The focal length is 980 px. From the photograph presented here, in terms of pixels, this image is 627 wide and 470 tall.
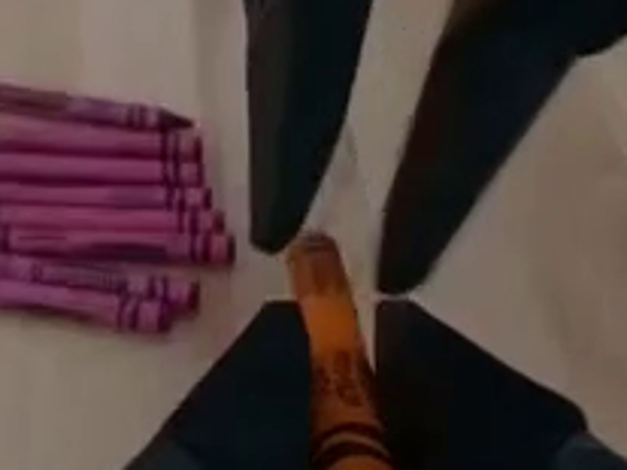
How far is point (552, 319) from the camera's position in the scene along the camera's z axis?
30.1cm

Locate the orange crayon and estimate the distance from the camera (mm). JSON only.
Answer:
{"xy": [343, 416], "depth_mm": 92}

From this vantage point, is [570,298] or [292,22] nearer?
[292,22]

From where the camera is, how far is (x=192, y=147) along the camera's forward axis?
32.5 centimetres

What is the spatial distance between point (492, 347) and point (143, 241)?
4.26 inches

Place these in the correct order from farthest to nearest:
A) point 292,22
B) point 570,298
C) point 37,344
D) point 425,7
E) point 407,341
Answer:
point 425,7 > point 570,298 > point 37,344 > point 292,22 > point 407,341

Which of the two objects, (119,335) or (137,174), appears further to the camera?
(137,174)

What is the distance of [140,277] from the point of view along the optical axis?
28.9cm

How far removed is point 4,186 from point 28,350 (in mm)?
58

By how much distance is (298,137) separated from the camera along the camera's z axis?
129 millimetres

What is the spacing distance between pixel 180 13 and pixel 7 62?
68 millimetres

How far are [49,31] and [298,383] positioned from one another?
0.31m

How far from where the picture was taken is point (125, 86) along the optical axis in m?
0.35

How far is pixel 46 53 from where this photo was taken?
354 mm

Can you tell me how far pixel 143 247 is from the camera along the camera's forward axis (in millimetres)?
296

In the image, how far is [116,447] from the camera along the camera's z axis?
26.3cm

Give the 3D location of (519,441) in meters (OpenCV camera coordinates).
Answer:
(0.015, 0.015, 0.074)

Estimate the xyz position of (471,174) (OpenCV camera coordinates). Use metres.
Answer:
(0.021, -0.008, 0.135)
